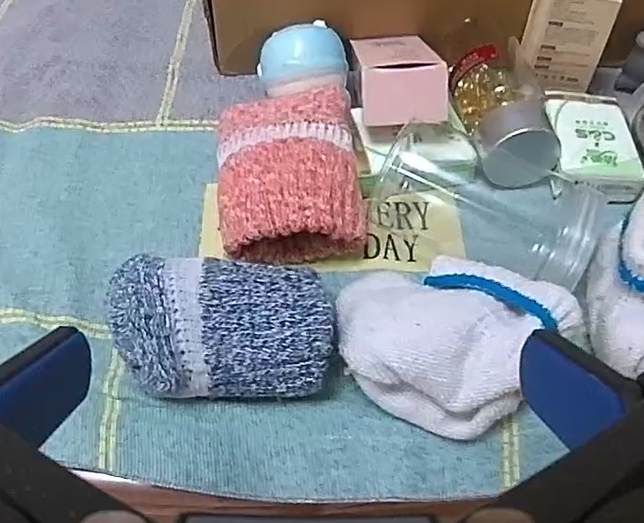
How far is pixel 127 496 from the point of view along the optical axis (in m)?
0.224

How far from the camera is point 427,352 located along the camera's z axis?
8.38 inches

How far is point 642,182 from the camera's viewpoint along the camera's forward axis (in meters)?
0.295

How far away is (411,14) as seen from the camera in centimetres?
33.2

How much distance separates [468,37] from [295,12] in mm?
98

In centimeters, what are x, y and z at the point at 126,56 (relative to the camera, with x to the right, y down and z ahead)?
(-11.9, -12.2, 37.4)

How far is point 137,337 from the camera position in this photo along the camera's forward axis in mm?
219

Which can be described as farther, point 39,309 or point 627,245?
point 39,309

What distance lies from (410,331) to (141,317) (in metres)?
0.090

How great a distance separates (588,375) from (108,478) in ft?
0.594

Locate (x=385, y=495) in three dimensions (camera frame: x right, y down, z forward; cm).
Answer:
(2.3, 8.5, 22.8)

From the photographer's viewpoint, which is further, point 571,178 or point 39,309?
point 571,178

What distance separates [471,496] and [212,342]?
4.29 inches

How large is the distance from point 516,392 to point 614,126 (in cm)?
17.3

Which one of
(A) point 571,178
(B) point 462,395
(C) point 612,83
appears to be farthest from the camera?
(C) point 612,83

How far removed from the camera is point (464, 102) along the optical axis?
12.30 inches

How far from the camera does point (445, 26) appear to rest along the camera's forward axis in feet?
1.113

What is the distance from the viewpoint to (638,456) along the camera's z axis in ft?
0.247

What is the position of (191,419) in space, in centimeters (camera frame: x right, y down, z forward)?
(-4.8, 6.0, 24.0)

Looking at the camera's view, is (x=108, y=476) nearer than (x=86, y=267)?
Yes

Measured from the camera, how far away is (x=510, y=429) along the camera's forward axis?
238 mm

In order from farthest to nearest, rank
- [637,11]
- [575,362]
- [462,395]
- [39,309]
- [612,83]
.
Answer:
[612,83]
[637,11]
[39,309]
[462,395]
[575,362]

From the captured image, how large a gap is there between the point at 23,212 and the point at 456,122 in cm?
21.8
